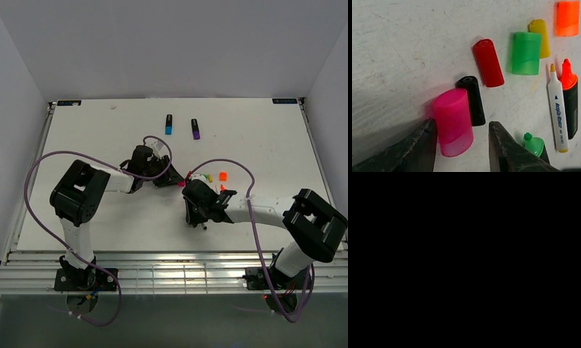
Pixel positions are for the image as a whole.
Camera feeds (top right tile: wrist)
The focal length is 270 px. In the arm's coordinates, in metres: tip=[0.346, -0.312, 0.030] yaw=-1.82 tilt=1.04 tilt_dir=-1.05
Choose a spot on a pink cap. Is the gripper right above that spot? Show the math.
Pink cap: pixel (453, 121)
Spot straight below the gripper: (461, 126)
Offset right in the image: about -0.006 m
Offset up in the image: about 0.005 m
Image right, in the arm's axes = (cos(yaw), sin(yaw)) = (cos(-1.82), sin(-1.82)) = (-0.247, -0.969)
Image up, in the arm's axes = (-sin(yaw), cos(yaw)) = (0.969, -0.247)
Move = offset right * image right + offset up * image up = -0.006 * (-0.247, -0.969) + 0.005 * (0.969, -0.247) = (0.006, 0.005) m
Target = tip + move = (0.346, -0.312) + (0.006, 0.005) = (0.352, -0.307) m
Distance to move = sqrt(0.006^2 + 0.005^2) = 0.008 m
Lined up (within 0.02 m)? 0.008 < 0.02, so yes
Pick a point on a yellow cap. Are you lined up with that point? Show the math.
Yellow cap: pixel (544, 48)
Spot straight below the gripper: (461, 126)
Offset right in the image: about 0.101 m
Offset up in the image: about 0.038 m
Image right, in the arm's axes = (cos(yaw), sin(yaw)) = (cos(-1.82), sin(-1.82)) = (-0.247, -0.969)
Image up, in the arm's axes = (-sin(yaw), cos(yaw)) = (0.969, -0.247)
Move = offset right * image right + offset up * image up = 0.101 * (-0.247, -0.969) + 0.038 * (0.969, -0.247) = (0.012, -0.107) m
Target = tip + move = (0.346, -0.312) + (0.012, -0.107) = (0.358, -0.419) m
Distance to move = sqrt(0.012^2 + (-0.107)^2) = 0.108 m
Lined up (within 0.02 m)? 0.108 >= 0.02, so no
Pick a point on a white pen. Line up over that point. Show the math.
White pen: pixel (556, 109)
Spot straight below the gripper: (461, 126)
Offset right in the image: about 0.144 m
Offset up in the image: about -0.023 m (measured parallel to the ground, though from here the point appears above the landing spot)
Image right, in the arm's axes = (cos(yaw), sin(yaw)) = (cos(-1.82), sin(-1.82)) = (-0.247, -0.969)
Image up, in the arm's axes = (-sin(yaw), cos(yaw)) = (0.969, -0.247)
Move = offset right * image right + offset up * image up = 0.144 * (-0.247, -0.969) + (-0.023) * (0.969, -0.247) = (-0.058, -0.134) m
Target = tip + move = (0.346, -0.312) + (-0.058, -0.134) = (0.288, -0.446) m
Distance to move = sqrt((-0.058)^2 + (-0.134)^2) = 0.146 m
Lined up before the move (within 0.02 m)? 0.146 >= 0.02, so no
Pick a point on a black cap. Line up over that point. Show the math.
Black cap: pixel (472, 99)
Spot straight below the gripper: (461, 126)
Offset right in the image: about 0.017 m
Offset up in the image: about 0.011 m
Image right, in the arm's axes = (cos(yaw), sin(yaw)) = (cos(-1.82), sin(-1.82)) = (-0.247, -0.969)
Image up, in the arm's axes = (-sin(yaw), cos(yaw)) = (0.969, -0.247)
Move = offset right * image right + offset up * image up = 0.017 * (-0.247, -0.969) + 0.011 * (0.969, -0.247) = (0.006, -0.019) m
Target = tip + move = (0.346, -0.312) + (0.006, -0.019) = (0.352, -0.331) m
Distance to move = sqrt(0.006^2 + (-0.019)^2) = 0.01992 m
Lined up before the move (within 0.02 m)? 0.01992 < 0.02, so yes
